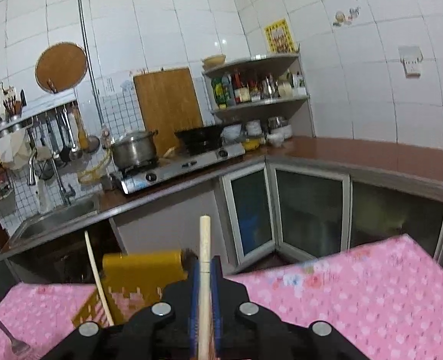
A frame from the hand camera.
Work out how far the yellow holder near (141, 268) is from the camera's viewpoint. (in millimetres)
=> 248
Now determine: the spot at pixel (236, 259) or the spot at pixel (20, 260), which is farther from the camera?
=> spot at pixel (236, 259)
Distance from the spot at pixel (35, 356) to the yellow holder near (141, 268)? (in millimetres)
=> 318
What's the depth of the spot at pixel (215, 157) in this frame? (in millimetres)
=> 1287
